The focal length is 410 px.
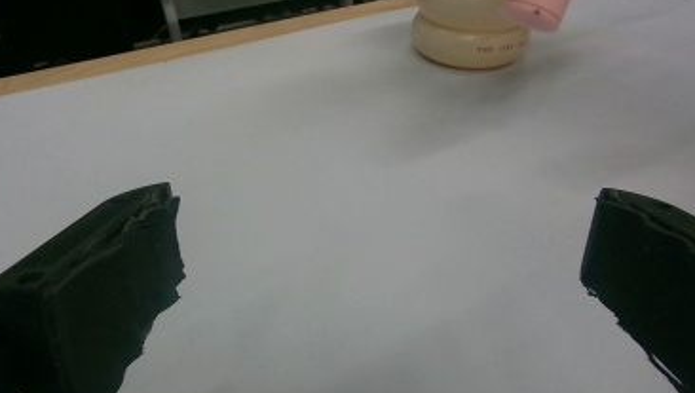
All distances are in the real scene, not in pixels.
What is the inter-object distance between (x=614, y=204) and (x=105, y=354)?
3.71 inches

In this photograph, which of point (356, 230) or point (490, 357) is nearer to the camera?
point (490, 357)

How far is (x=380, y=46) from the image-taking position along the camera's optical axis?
0.391m

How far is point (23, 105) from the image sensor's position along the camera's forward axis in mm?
316

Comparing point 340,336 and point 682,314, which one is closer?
point 682,314

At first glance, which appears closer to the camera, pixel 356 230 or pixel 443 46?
pixel 356 230

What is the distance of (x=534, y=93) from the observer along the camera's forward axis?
318mm

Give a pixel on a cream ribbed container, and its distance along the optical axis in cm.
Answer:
(471, 19), 31.9 cm

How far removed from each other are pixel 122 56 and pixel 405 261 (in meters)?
0.401

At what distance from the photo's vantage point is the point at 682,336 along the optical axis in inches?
2.74

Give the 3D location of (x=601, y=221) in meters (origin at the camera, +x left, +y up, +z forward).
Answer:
(-0.051, -0.005, 0.083)

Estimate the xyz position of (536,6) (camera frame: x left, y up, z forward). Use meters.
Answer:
(-0.107, 0.108, 0.232)

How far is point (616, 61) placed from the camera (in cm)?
36.0

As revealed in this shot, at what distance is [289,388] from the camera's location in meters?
0.155

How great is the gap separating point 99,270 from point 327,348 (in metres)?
0.118

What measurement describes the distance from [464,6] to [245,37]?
26.0 centimetres

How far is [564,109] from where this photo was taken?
0.300 meters

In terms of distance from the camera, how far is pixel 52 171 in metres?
0.253
